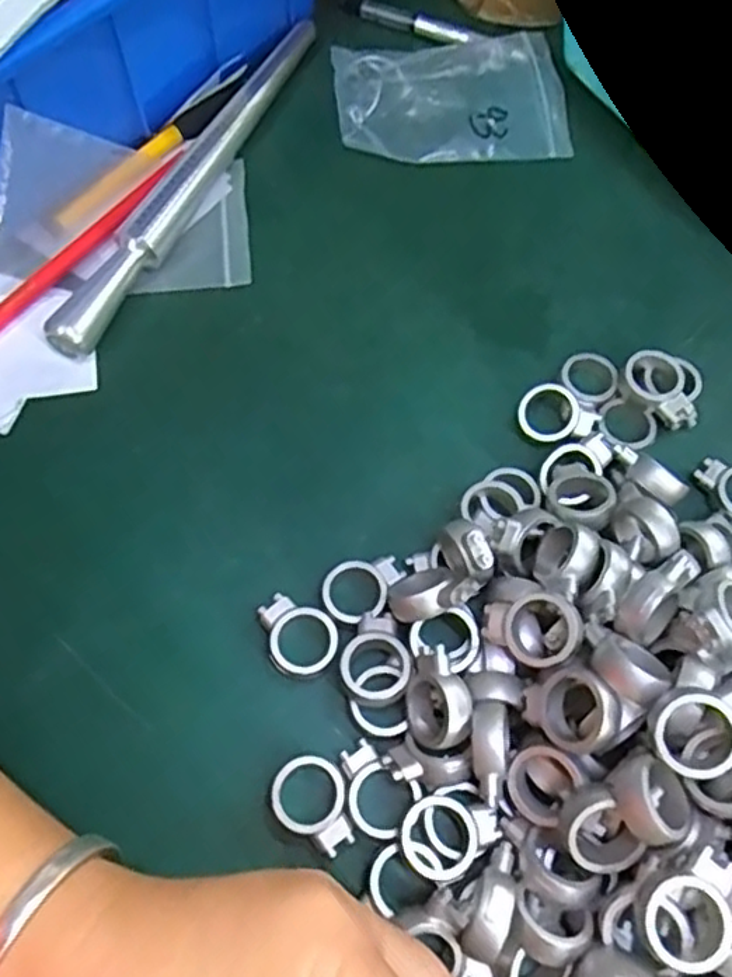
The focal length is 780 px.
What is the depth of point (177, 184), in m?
0.380
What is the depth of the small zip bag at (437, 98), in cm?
41.6
